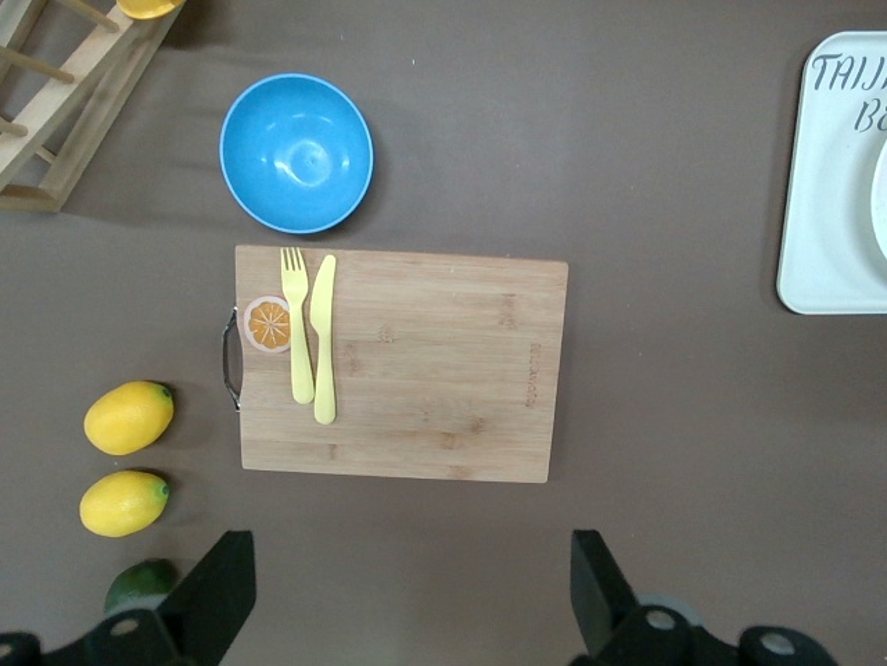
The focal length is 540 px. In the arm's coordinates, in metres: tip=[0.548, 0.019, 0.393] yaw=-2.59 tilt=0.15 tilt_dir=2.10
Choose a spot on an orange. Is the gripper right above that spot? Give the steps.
Orange: at (266, 318)
Where the gripper would land: (438, 309)
Gap right in the image ≈ -0.172 m
Gap up in the image ≈ -0.005 m
Image right, in the arm's axes = (cos(yaw), sin(yaw)) = (cos(-2.59), sin(-2.59)) = (-0.852, -0.524)
Image up, in the arm's axes = (-sin(yaw), cos(yaw)) = (0.524, -0.852)
Move = gap right × image right + gap up × image up = -0.172 × (-0.852, -0.524) + (-0.005) × (0.524, -0.852) = (0.144, 0.094) m
Goal = tip + move = (0.548, 0.019) + (0.144, 0.094) = (0.692, 0.113) m
Distance to move = √(0.144² + 0.094²) = 0.172 m
Lined up (within 0.02 m)? 0.172 ≥ 0.02, so no
